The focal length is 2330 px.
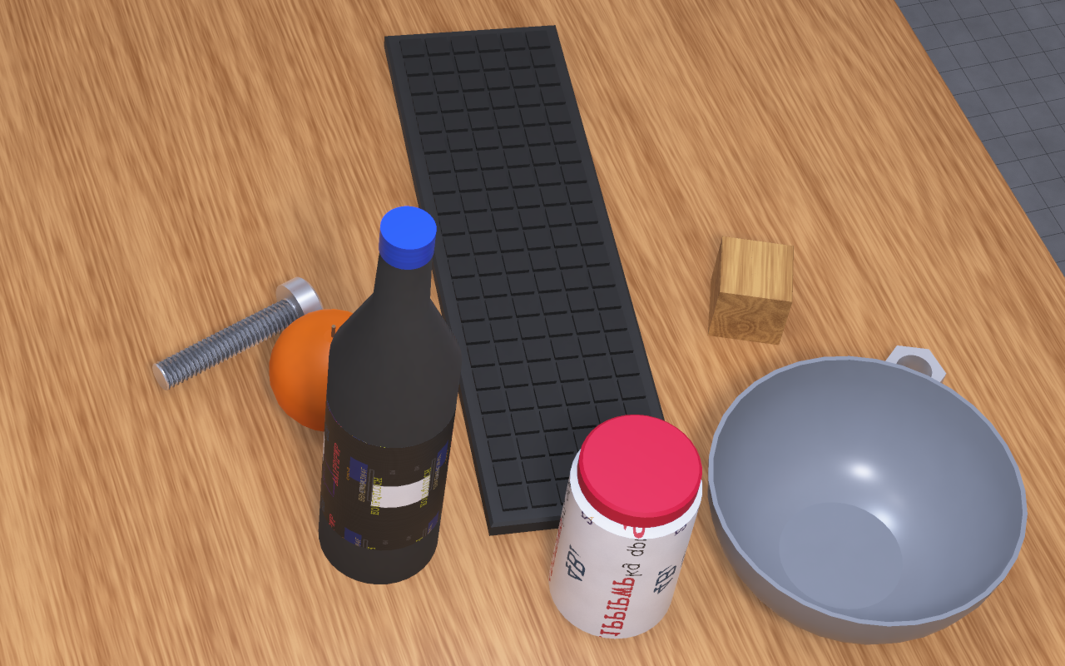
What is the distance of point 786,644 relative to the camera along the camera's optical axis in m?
1.456

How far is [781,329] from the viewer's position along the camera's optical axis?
1586mm

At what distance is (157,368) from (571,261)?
0.973 ft

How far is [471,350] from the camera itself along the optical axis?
1549 millimetres

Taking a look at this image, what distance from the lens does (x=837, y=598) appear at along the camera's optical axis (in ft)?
4.842

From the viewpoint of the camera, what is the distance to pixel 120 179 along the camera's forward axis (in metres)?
1.629

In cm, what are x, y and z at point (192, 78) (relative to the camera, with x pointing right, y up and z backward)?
(-24.8, 18.5, -169.5)

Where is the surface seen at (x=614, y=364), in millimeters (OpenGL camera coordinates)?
(55, -21, -1555)

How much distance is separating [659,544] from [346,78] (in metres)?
0.515

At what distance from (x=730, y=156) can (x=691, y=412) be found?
0.777 ft

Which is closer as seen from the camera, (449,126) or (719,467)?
(719,467)

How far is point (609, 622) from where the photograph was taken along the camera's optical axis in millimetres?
1423

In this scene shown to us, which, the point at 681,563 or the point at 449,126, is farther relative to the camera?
the point at 449,126

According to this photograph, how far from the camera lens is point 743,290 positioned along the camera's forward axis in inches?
61.54

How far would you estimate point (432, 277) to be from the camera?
1.605 m

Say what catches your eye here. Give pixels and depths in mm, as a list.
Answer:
- bowl (864, 499): 1522 mm
- jar (625, 526): 1347 mm

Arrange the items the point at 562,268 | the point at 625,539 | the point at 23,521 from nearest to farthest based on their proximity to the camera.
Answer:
the point at 625,539
the point at 23,521
the point at 562,268

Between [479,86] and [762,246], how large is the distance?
25.4 centimetres
